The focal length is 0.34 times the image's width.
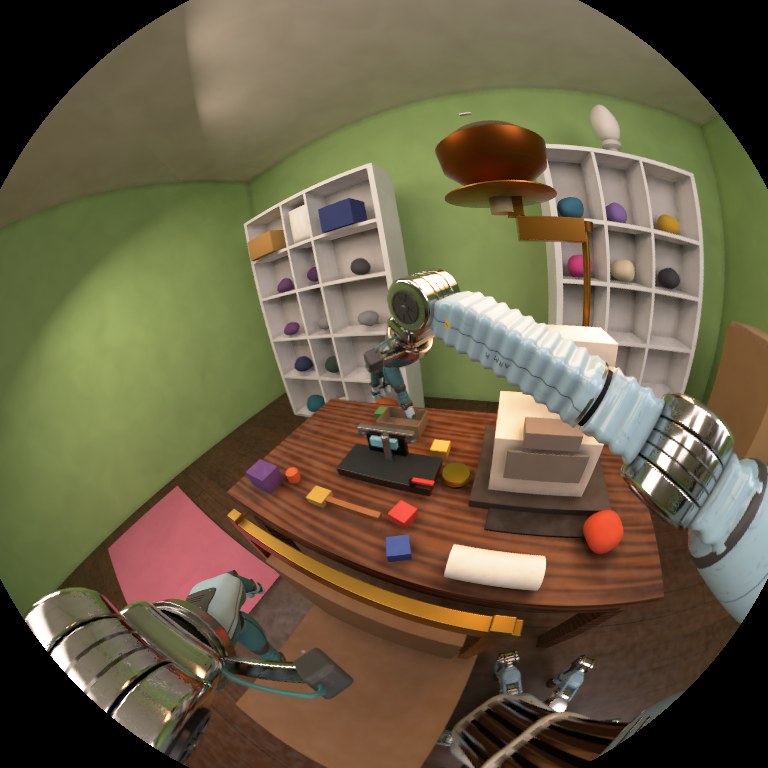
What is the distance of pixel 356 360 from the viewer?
88.74 inches

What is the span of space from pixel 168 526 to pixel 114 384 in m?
1.242

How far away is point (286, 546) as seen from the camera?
28.6cm

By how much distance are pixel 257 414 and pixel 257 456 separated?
2.852ft

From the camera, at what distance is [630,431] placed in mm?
137

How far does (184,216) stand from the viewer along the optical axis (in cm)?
165.2

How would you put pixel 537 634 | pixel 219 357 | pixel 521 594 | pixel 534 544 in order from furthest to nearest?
1. pixel 219 357
2. pixel 537 634
3. pixel 534 544
4. pixel 521 594

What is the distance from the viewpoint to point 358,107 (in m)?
1.253

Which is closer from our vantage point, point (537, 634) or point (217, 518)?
point (537, 634)

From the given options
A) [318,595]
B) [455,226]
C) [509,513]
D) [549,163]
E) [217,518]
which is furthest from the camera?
[455,226]

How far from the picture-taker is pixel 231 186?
6.617ft

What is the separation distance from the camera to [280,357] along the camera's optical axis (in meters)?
2.384

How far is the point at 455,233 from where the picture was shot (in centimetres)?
174.1

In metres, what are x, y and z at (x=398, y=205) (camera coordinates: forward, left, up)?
(1.801, -0.120, 1.481)

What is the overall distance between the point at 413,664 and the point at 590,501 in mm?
568

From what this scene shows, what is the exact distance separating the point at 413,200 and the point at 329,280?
965 mm

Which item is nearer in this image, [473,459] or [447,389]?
[473,459]

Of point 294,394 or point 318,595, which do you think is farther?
point 294,394

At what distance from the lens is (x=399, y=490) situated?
640 millimetres

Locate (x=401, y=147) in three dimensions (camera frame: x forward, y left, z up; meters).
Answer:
(1.514, -0.145, 1.958)

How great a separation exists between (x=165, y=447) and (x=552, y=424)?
2.791 metres

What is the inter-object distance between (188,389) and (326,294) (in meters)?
1.650

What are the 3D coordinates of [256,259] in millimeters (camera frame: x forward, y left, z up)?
(1882, 1104, 1078)
